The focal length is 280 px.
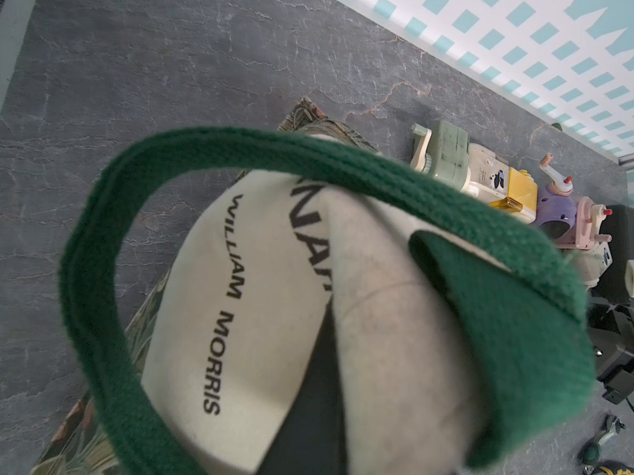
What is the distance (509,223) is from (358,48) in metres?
0.417

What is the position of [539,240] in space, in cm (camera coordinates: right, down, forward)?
(5.4, 0.1, 6.3)

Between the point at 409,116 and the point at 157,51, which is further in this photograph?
the point at 409,116

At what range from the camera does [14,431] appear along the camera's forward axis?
226 millimetres

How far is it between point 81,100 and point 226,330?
0.274 meters

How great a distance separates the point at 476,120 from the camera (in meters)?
0.474

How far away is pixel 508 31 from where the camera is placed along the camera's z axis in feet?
1.327

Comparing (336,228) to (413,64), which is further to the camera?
(413,64)

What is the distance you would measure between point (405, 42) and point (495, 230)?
47.3 cm

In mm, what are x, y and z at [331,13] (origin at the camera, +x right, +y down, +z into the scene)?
(22, -289, 391)

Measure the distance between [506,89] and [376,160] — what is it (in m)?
0.599

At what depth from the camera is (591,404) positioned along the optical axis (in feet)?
1.656

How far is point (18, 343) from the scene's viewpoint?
23.7cm

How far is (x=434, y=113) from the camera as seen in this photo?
1.434 ft

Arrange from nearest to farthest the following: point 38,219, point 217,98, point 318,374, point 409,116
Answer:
point 318,374 < point 38,219 < point 217,98 < point 409,116

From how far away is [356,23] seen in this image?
0.404 metres

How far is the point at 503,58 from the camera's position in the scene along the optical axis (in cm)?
44.5

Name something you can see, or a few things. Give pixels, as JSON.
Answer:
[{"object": "dark green strap handle", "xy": [512, 332]}]
